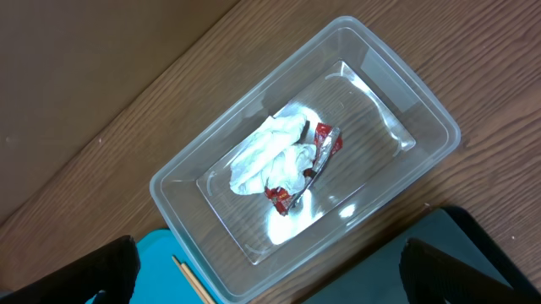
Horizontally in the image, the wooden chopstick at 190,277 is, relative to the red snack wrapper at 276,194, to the left.
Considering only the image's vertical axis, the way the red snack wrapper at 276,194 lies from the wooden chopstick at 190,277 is up.
